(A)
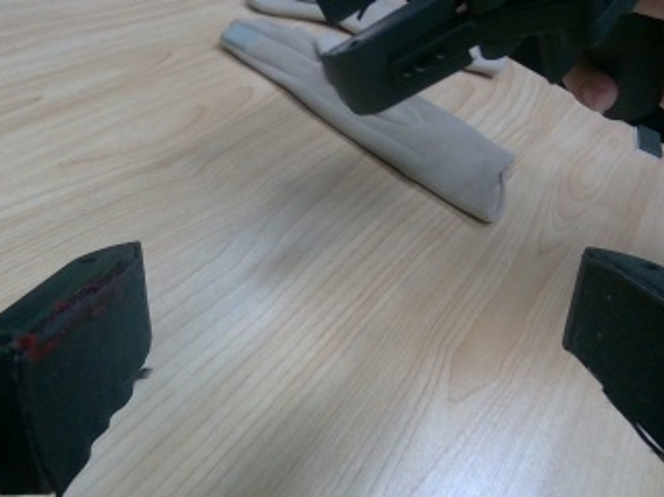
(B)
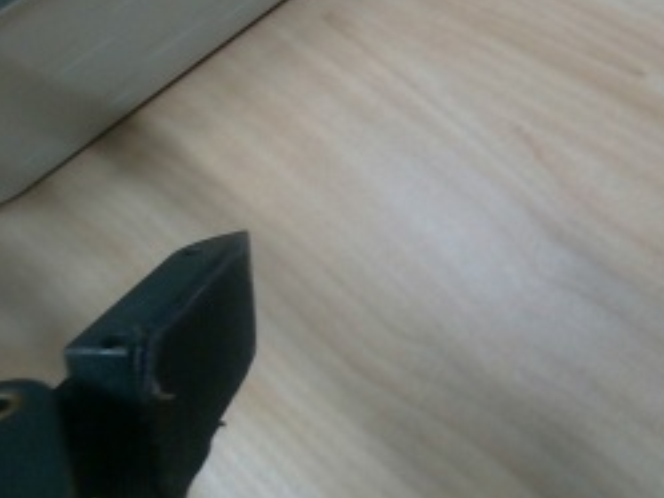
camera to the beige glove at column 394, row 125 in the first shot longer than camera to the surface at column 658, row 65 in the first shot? Yep.
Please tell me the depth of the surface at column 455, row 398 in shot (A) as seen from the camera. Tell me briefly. 206 mm.
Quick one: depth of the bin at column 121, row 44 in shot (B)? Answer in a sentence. It's roughly 252 mm from the lens.
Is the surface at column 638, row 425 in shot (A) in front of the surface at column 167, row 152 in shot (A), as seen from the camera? Yep.
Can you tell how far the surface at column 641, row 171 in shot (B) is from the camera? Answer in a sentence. The depth is 212 mm.
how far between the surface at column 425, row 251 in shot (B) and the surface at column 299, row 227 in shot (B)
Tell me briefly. About 51 mm.
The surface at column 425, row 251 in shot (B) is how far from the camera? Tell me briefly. Roughly 217 mm from the viewpoint.
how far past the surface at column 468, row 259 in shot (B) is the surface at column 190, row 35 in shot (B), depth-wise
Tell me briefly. 61 mm more distance.
